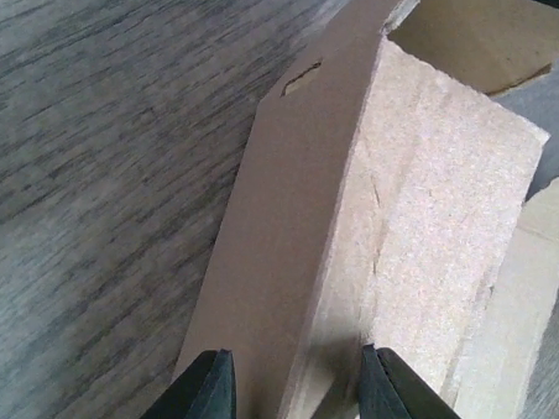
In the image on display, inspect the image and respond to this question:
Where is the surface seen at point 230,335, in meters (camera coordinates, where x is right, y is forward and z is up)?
(-0.012, 0.122, -0.031)

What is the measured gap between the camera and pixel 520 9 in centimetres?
12.7

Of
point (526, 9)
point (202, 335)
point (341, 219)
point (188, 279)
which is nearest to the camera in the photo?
point (341, 219)

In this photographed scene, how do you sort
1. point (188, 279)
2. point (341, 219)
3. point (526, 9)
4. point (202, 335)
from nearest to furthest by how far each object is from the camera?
point (341, 219) < point (526, 9) < point (202, 335) < point (188, 279)

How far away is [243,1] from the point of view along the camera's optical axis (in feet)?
0.568

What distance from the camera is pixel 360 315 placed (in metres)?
0.091

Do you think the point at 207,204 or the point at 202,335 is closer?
the point at 202,335

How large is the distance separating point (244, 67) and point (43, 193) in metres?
0.079

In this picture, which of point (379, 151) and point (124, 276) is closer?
point (379, 151)

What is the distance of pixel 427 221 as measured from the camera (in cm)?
9.4

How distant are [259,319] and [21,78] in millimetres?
103

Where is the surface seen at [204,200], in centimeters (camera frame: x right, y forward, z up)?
(-2.6, 17.2, 0.3)

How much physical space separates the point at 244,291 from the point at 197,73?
84mm

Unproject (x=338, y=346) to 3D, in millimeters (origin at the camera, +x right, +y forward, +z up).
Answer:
(11, 90, -25)

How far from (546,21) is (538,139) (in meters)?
0.046

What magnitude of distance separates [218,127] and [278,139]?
0.048 m

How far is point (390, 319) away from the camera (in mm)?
94

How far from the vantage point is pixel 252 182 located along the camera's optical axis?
0.145m

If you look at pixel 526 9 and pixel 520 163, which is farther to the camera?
pixel 526 9

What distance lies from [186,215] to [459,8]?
0.109 meters

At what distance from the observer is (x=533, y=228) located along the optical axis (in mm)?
225

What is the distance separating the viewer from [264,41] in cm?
17.7

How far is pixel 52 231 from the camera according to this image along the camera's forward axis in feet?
0.497
